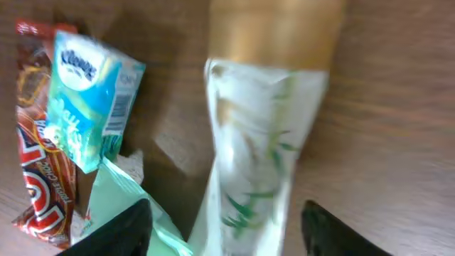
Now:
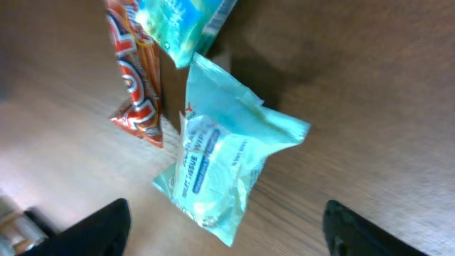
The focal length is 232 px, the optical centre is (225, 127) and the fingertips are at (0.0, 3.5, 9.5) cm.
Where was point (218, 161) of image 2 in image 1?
out of view
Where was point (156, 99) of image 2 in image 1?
[66, 203]
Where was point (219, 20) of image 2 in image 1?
[117, 122]
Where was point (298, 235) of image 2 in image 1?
out of view
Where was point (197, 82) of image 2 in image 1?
[104, 185]
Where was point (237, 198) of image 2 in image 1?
out of view
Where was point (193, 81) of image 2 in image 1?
[99, 185]
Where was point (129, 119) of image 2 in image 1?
[30, 228]
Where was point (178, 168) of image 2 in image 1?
out of view
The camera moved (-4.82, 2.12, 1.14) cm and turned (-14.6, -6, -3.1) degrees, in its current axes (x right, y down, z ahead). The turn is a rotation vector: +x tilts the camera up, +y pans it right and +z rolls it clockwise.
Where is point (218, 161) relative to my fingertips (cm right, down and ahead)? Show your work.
Match in image 1: out of view, so can't triangulate
Depth ~ 13.3 cm
Right of the camera = (x - centre x) * depth / focal length = (218 - 225) * 13.3 / 232 = -0.4 cm
Down from the camera = (y - centre y) * depth / focal length = (161 - 127) * 13.3 / 232 = 1.9 cm
Offset = (right, down, depth) - fingertips = (-0.4, 1.9, 13.3) - (0.0, 3.5, 9.5) = (-0.4, -1.6, 3.8) cm
Is that point where the fingertips would close? no
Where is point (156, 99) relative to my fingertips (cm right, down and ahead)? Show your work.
Match in image 1: (66, 203)
Lens distortion: small
Without the rotation = (66, 203) rotated by (14.6, 6, 3.1) degrees = (103, 132)
Parallax in x = 103 - 156 = -53 px
Pixels from centre = 103 - 225 = -122 px
Depth = (focal length * move right - pixels from centre * move ahead) / parallax = (232 * (-4.82) - (-122) * 1.14) / (-53) = (-1118.24 - (-139.08)) / (-53) = -979.16 / (-53) = 18.5 cm
Right of the camera = (x - centre x) * depth / focal length = (156 - 225) * 18.5 / 232 = -5.5 cm
Down from the camera = (y - centre y) * depth / focal length = (99 - 127) * 18.5 / 232 = -2.2 cm
Offset = (right, down, depth) - fingertips = (-5.5, -2.2, 18.5) - (0.0, 3.5, 9.5) = (-5.5, -5.7, 9.0) cm
Is that point where the fingertips would close? no
